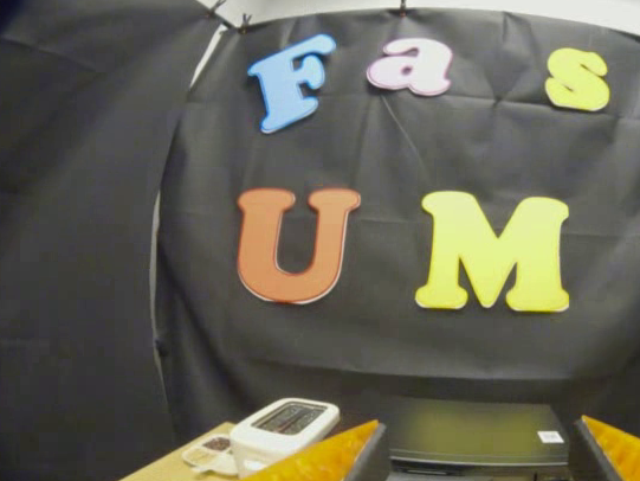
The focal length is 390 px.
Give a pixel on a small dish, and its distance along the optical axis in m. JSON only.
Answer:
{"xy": [212, 453], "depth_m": 0.628}

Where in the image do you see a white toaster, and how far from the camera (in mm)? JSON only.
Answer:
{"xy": [283, 431], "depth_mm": 496}

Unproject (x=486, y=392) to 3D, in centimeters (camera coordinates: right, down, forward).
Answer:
(32.4, 36.1, 68.4)

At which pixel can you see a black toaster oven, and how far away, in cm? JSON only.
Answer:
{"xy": [474, 479], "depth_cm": 31.5}

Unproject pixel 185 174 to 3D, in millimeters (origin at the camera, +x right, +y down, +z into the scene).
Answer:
(-415, -221, 1086)

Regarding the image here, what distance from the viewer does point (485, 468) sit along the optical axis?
0.313 meters

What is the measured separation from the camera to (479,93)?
92.2 centimetres

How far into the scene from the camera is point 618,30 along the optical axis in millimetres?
843

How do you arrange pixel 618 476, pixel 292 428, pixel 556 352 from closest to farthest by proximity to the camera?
1. pixel 618 476
2. pixel 292 428
3. pixel 556 352

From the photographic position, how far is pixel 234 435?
0.475m

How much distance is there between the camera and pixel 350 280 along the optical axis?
2.847 feet

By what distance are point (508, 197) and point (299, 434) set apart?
2.390ft

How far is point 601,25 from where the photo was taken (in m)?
0.870

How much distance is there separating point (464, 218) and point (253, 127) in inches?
27.04

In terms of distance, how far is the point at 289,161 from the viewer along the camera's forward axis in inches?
40.61

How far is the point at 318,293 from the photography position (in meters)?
0.879

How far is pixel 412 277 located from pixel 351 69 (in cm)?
73.1

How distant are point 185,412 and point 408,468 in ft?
2.720

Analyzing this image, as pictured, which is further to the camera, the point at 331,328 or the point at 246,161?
the point at 246,161

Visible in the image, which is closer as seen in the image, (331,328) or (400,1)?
(331,328)
